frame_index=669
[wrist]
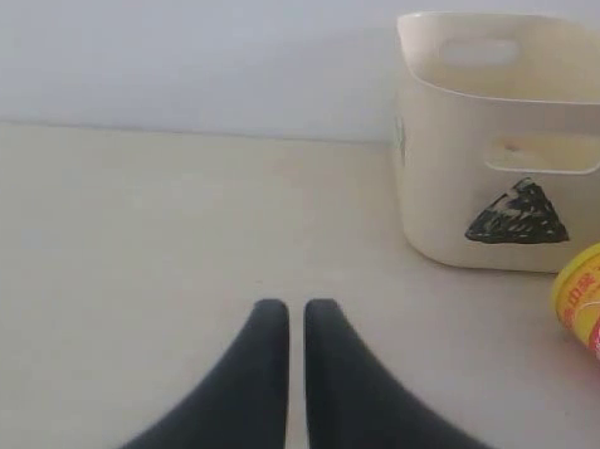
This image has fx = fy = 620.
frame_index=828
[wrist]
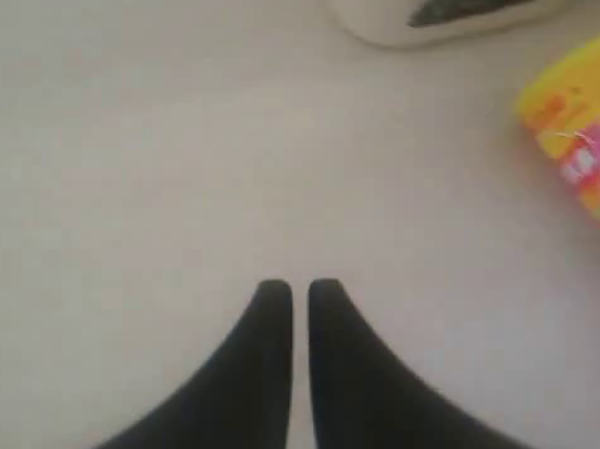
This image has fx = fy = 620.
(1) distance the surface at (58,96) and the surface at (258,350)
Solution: Roughly 37.5 cm
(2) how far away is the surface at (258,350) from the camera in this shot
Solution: Roughly 9.1 cm
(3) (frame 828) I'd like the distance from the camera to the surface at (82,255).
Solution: Roughly 37.7 cm
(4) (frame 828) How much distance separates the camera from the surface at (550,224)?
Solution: Roughly 35.1 cm
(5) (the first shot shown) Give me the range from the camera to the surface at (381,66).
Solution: Roughly 64.2 cm
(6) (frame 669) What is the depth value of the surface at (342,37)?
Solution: Roughly 62.8 cm
